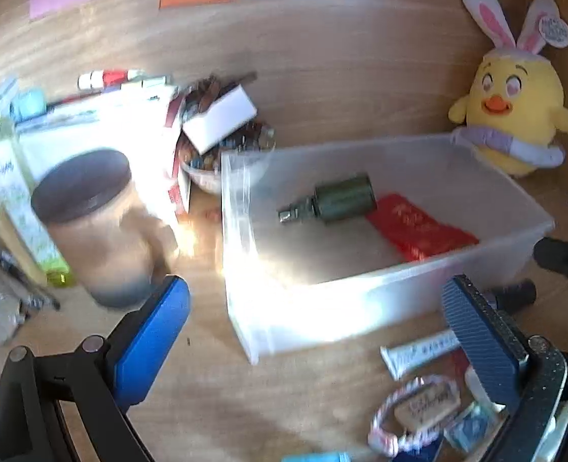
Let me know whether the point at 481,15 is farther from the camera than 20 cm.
Yes.
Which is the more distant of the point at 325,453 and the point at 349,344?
point at 349,344
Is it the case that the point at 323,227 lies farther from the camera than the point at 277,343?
Yes.
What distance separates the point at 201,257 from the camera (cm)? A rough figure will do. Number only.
29
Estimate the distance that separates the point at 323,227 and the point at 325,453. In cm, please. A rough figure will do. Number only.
21
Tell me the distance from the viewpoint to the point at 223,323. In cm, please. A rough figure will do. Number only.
24
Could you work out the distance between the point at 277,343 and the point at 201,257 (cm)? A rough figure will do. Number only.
12
